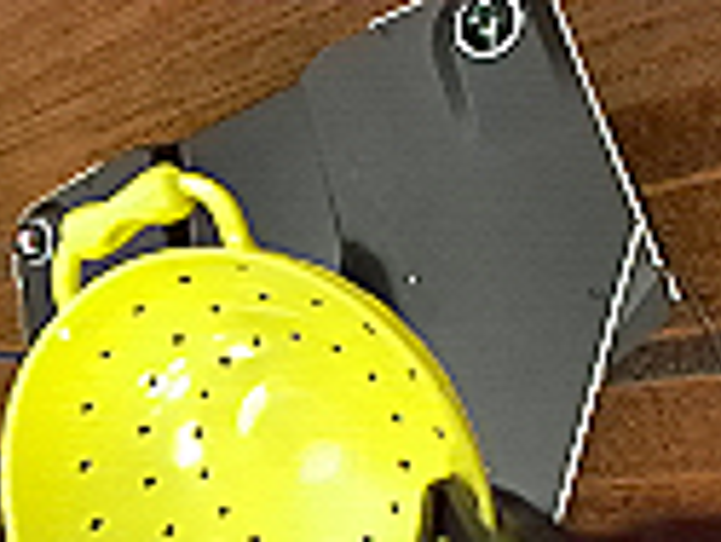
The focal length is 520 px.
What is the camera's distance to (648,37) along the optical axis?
60.5cm

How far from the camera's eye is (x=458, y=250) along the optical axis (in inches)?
16.29

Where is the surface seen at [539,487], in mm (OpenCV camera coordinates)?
(127, 154, 364)

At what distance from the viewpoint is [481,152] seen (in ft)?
1.356

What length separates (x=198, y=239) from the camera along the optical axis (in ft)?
1.863

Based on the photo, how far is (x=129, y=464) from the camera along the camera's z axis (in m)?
0.147

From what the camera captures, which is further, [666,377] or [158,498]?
[666,377]

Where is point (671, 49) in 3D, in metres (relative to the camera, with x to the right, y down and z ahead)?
(0.366, -0.262, 0.595)

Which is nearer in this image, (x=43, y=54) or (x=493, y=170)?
(x=493, y=170)

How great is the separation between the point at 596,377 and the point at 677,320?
31.8 cm

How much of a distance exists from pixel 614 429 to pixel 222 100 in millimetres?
728

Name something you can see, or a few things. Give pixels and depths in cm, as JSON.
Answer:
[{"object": "yellow colander", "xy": [227, 412], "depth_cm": 15.3}]

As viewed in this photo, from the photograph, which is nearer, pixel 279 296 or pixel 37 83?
pixel 279 296

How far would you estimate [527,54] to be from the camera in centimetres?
40.2

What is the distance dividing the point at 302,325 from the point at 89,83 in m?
0.957

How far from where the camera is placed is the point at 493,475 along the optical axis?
14.99 inches

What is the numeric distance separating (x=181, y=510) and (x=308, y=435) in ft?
0.139

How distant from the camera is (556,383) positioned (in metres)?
0.367
